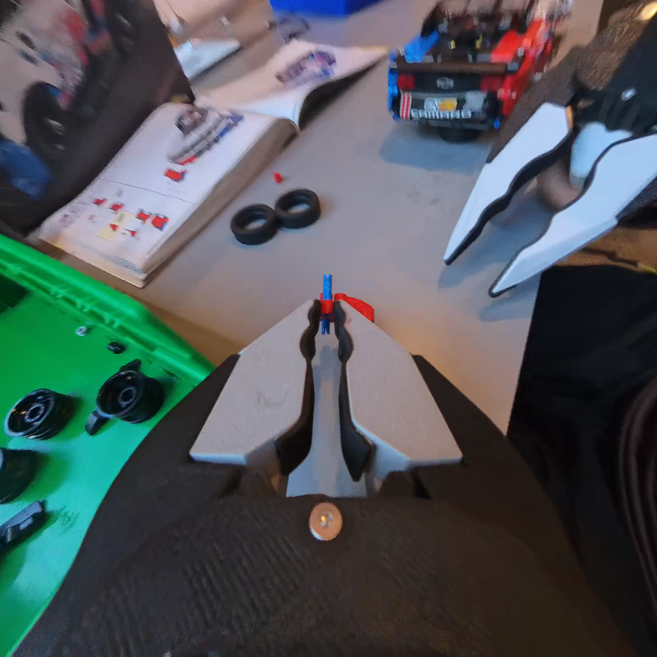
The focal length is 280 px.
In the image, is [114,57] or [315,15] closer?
[114,57]

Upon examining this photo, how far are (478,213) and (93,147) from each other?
1.465 feet

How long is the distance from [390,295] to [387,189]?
12.7cm

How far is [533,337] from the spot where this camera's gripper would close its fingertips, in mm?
242

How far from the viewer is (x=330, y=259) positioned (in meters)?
0.233

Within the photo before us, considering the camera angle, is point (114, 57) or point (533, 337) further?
point (114, 57)

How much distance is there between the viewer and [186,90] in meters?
0.405

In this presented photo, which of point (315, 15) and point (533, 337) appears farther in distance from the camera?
point (315, 15)

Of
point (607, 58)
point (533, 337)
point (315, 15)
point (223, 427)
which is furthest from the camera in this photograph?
point (315, 15)

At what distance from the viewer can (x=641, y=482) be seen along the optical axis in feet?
0.527

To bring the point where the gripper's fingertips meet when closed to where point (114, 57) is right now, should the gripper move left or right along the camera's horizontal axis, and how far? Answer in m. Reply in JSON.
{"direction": "left", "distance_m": 0.254}

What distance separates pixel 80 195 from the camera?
334mm

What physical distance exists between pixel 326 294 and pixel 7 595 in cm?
22.6

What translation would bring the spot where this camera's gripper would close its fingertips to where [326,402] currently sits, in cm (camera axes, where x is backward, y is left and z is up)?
(-1.9, 0.1, -6.1)

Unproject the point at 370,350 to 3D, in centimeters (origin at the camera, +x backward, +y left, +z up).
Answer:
(-9.7, -1.5, -0.8)

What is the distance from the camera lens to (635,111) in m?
0.142

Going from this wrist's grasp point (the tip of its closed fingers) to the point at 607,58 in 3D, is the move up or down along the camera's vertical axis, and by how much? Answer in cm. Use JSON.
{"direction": "up", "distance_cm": 12.9}

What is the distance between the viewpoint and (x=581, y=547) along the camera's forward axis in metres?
0.190

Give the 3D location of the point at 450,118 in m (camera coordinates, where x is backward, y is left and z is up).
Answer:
(-0.258, -0.114, 0.196)

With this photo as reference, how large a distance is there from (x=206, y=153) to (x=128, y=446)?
299 mm

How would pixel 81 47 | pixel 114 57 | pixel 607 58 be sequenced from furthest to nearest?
1. pixel 114 57
2. pixel 81 47
3. pixel 607 58

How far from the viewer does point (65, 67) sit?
11.74 inches

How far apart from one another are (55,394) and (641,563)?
14.52 inches

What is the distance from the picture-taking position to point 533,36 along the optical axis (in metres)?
0.227

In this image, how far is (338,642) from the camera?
0.124ft

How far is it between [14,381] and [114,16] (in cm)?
41.1

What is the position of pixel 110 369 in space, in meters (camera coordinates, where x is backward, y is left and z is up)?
(-0.205, 0.162, -0.030)
